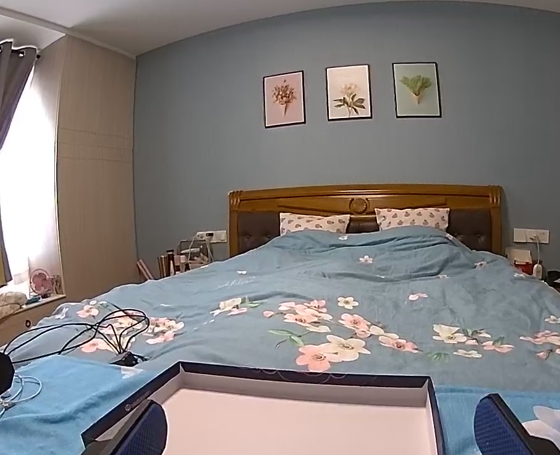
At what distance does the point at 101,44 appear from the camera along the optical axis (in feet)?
8.452

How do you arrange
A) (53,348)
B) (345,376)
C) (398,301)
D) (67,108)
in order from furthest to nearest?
(67,108)
(398,301)
(53,348)
(345,376)

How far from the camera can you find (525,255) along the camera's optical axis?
6.720 ft

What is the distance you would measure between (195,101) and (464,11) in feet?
6.789

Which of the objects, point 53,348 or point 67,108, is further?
point 67,108

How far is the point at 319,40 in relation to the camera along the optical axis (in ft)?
8.097

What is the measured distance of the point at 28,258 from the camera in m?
2.412

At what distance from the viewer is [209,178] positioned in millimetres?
2790

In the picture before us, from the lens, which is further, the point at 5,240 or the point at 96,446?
the point at 5,240

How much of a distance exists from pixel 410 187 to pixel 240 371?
2.058 metres

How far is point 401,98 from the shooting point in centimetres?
230.2

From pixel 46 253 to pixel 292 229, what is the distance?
1743 mm

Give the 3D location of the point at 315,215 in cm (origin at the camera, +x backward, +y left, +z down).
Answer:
(-241.0, -22.4, -7.7)

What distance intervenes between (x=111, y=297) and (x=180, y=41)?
2392 millimetres

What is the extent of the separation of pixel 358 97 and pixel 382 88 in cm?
17.2

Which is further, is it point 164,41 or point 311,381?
point 164,41

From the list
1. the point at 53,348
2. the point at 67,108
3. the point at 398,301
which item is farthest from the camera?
the point at 67,108

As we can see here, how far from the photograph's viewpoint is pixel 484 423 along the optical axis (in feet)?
0.285

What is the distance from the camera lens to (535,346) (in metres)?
0.664

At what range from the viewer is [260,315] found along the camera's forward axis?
2.705 feet

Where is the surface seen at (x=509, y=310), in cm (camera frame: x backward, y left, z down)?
(-94.1, -66.4, 21.9)

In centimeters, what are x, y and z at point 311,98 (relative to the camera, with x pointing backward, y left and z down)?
(-250.4, -19.9, -89.2)

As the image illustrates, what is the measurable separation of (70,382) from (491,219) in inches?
89.18
